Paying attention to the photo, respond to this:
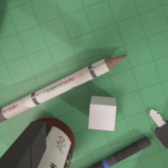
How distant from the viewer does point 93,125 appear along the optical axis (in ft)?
0.592

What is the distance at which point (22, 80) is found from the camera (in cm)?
19.9

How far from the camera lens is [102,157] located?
8.31 inches

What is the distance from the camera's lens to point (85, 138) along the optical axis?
0.208 m

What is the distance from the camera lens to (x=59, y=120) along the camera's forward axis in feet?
0.672

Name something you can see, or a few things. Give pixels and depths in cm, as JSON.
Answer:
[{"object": "marker", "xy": [55, 89], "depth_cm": 18.6}, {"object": "block", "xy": [102, 113], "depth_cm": 17.7}, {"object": "pen", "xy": [107, 162], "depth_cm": 20.3}, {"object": "key", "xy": [167, 130], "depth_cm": 19.4}]
